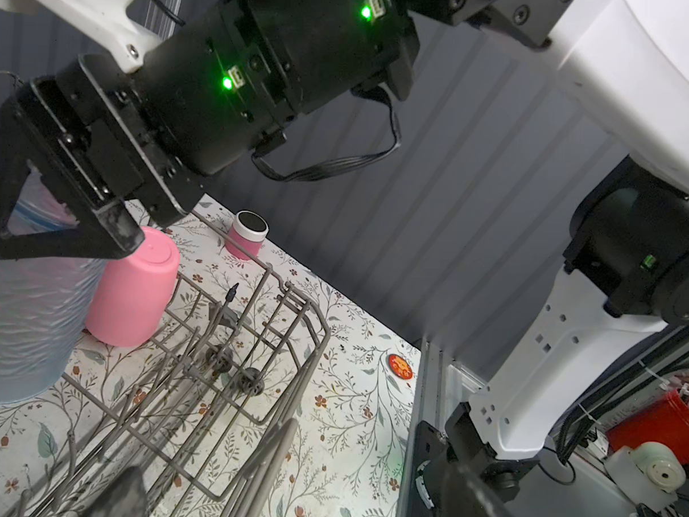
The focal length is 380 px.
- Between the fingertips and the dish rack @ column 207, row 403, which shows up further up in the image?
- the dish rack @ column 207, row 403
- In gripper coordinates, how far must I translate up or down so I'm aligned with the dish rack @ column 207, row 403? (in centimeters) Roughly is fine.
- down by 25 centimeters
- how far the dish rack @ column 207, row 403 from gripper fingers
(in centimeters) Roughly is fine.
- 38 centimeters
